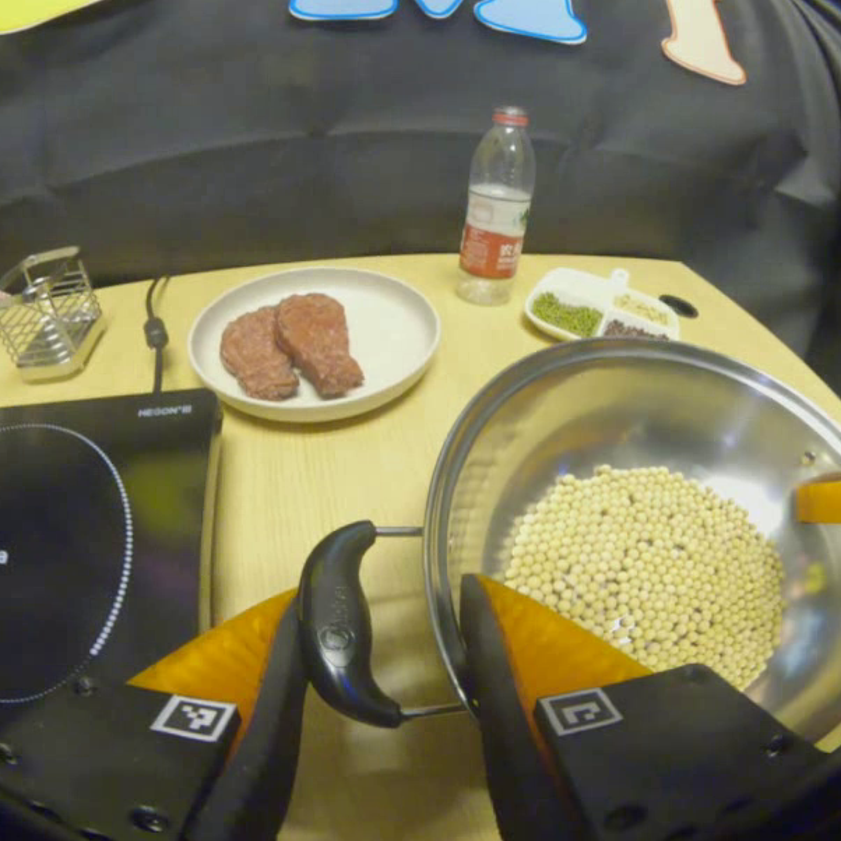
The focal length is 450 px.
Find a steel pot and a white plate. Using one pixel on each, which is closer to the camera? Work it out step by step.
Steel pot: at (660, 414), depth ≈ 24.2 cm
White plate: at (393, 315), depth ≈ 42.3 cm
Comparison: 24.2 < 42.3
Closer: steel pot
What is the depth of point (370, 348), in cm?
38.7
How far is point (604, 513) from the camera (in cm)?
22.4
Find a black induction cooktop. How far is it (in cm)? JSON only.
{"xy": [31, 553], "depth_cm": 16.8}
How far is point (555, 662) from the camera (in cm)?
8.5
